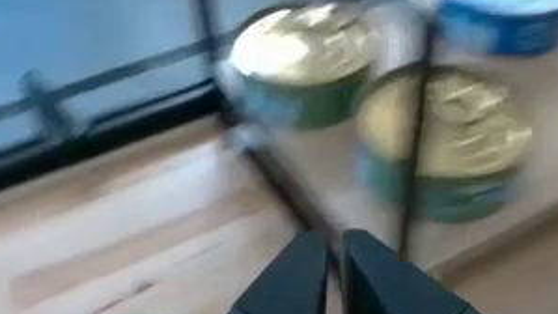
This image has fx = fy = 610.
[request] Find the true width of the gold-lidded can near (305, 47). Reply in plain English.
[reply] Around 8.2 cm, I'd say.
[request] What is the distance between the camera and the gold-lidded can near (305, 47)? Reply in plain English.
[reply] Roughly 34.8 cm.
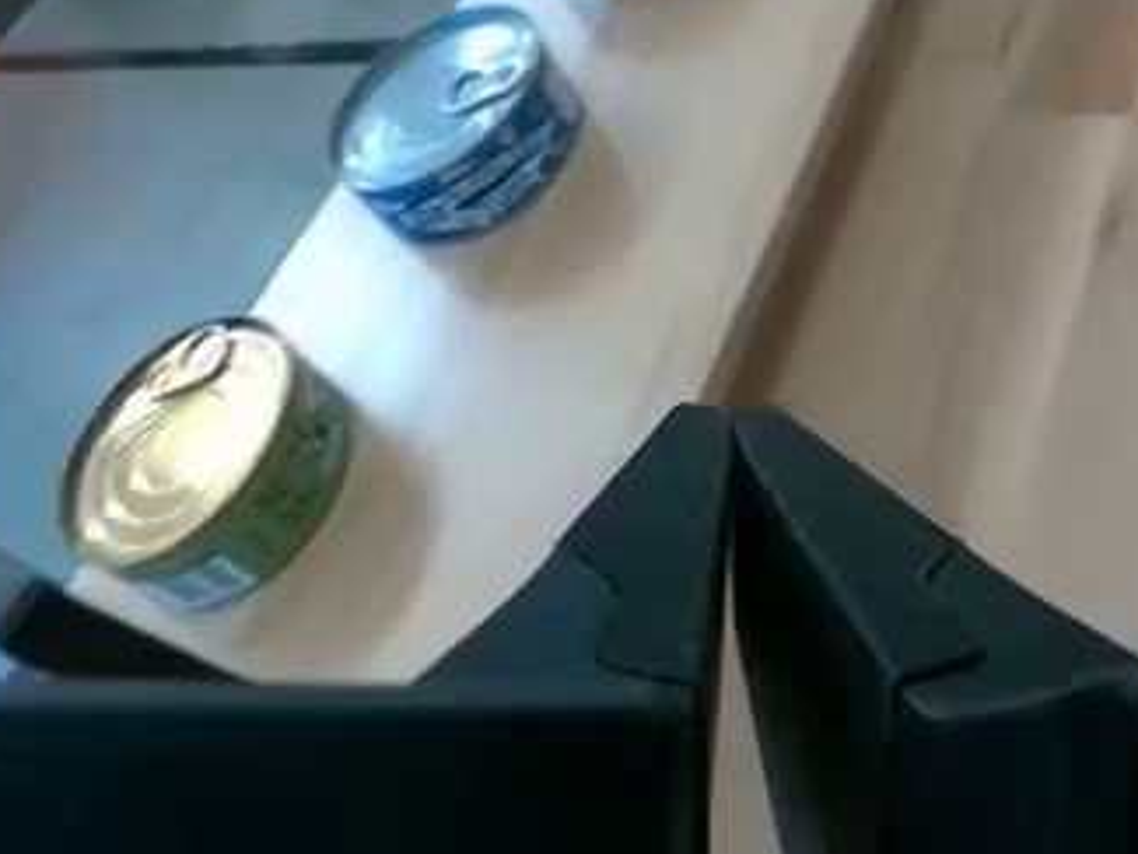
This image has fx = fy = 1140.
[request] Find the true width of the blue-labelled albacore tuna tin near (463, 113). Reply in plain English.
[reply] Around 7.9 cm, I'd say.
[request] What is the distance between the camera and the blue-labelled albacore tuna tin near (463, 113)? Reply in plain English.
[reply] Roughly 37.4 cm.
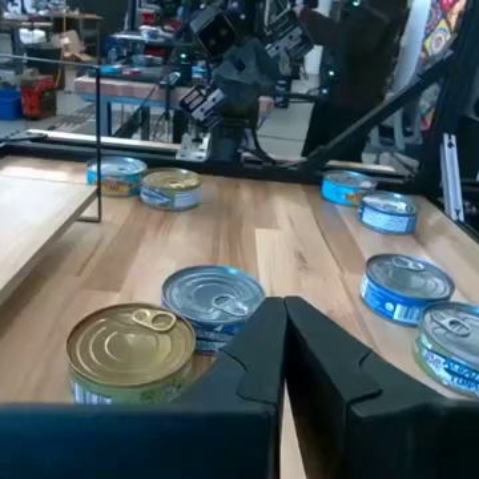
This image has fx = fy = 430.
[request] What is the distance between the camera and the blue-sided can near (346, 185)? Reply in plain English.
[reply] Roughly 67.5 cm.
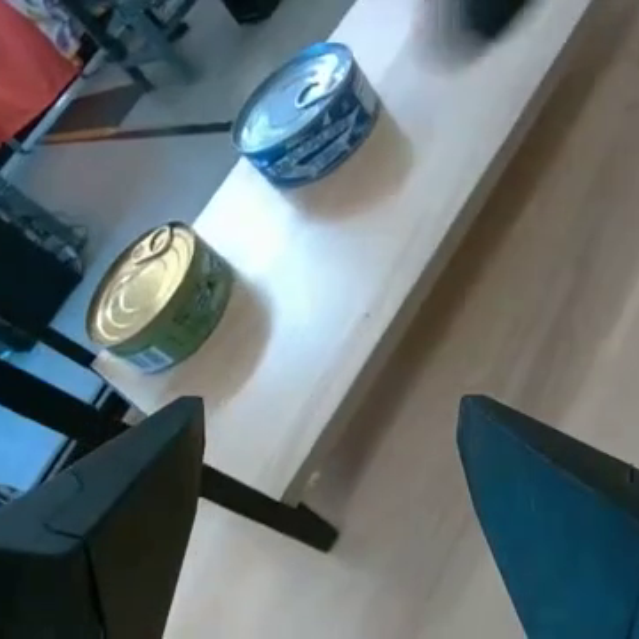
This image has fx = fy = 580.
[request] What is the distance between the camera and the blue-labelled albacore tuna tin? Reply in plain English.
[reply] Roughly 31.4 cm.
